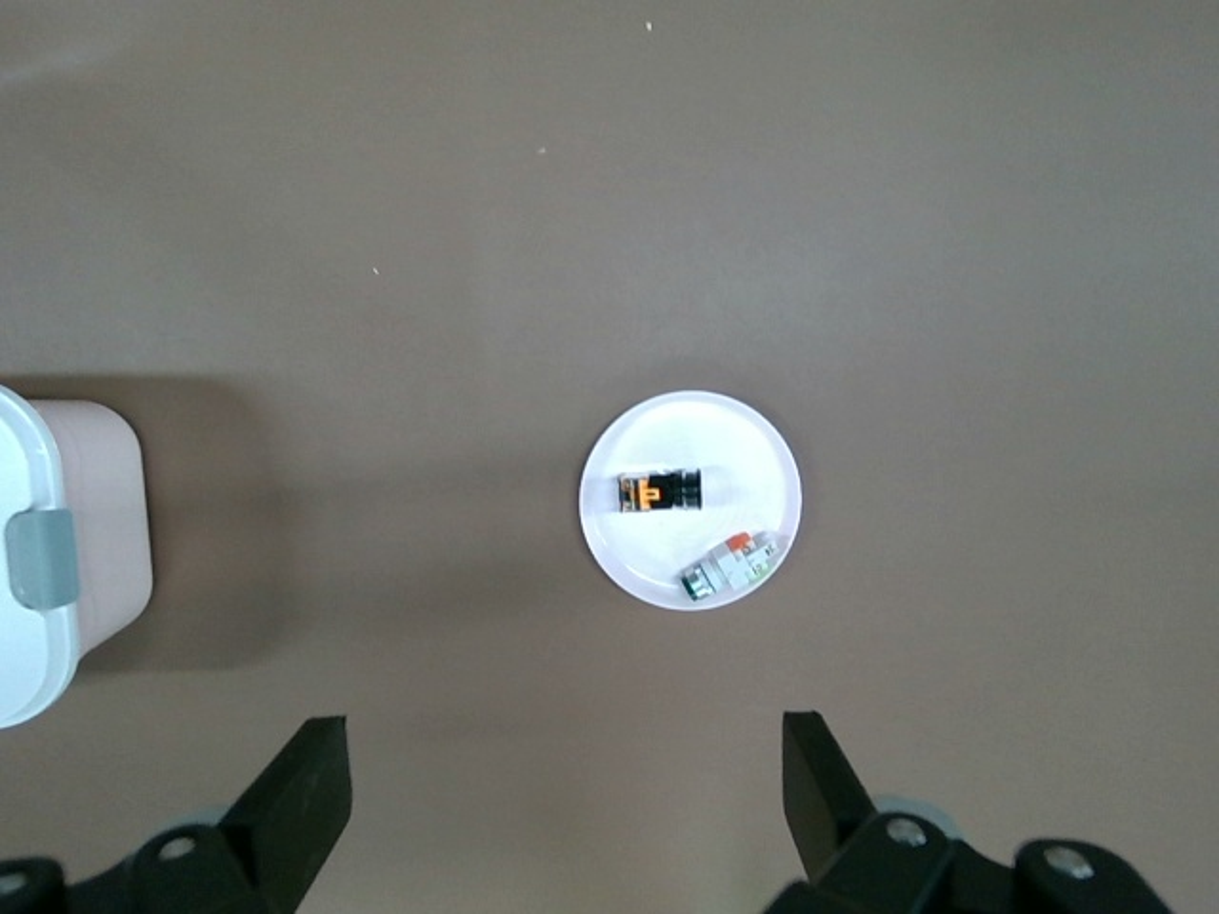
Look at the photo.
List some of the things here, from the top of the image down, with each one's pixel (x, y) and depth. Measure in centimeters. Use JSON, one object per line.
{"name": "white round plate", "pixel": [751, 473], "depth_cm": 61.9}
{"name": "black orange battery", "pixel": [665, 490], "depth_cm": 59.1}
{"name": "white plastic container", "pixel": [75, 549], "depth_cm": 49.4}
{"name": "small clear bottle", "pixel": [743, 560], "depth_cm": 60.8}

